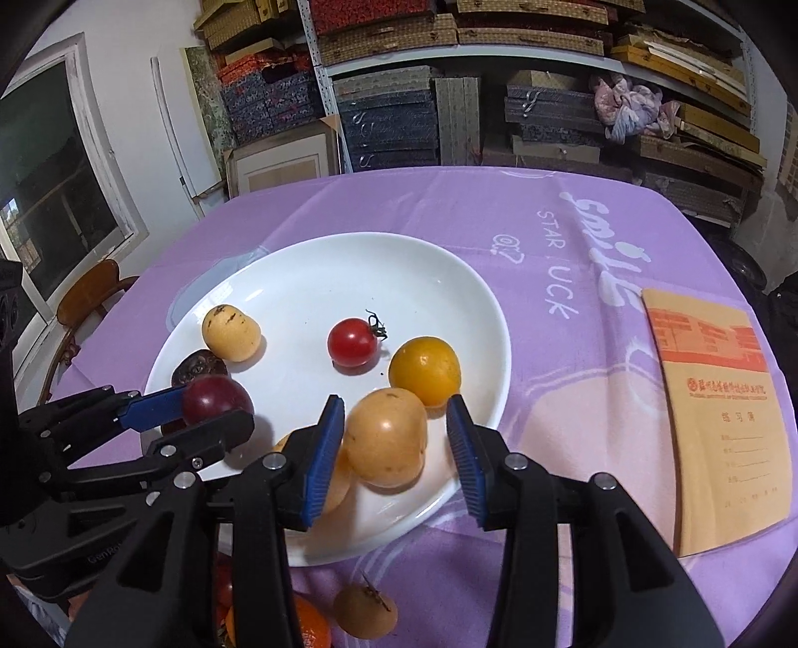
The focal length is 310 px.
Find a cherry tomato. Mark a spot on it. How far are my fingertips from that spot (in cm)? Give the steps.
Where the fingertips would meet: pixel (396, 412), depth ≈ 12.9 cm
Cherry tomato: pixel (352, 342), depth ≈ 18.0 cm
Ahead = object depth − fingertip depth = 18.0 − 12.9 = 5.1 cm
Right of the fingertips ≈ -2.6 cm
Down from the fingertips ≈ -2.8 cm
Total distance = √(ahead² + right² + down²) = √(5.1² + (-2.6)² + (-2.8)²) = 6.4 cm
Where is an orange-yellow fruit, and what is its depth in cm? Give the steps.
Pixel: (425, 370)
Edge pixels: (398, 349), (459, 393)
Apparent size = √((459 − 398)² + (393 − 349)²) = 75 px
Actual size ≈ 3.8 cm
Distance = focal length × actual size / apparent size = 310 × 3.8 / 75 = 15.7 cm
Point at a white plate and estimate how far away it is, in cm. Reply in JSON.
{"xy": [449, 279], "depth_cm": 21.0}
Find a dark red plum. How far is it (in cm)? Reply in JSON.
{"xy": [216, 403], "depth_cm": 13.1}
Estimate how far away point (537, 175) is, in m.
0.41
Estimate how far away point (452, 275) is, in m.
0.21
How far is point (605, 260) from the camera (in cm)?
23.8
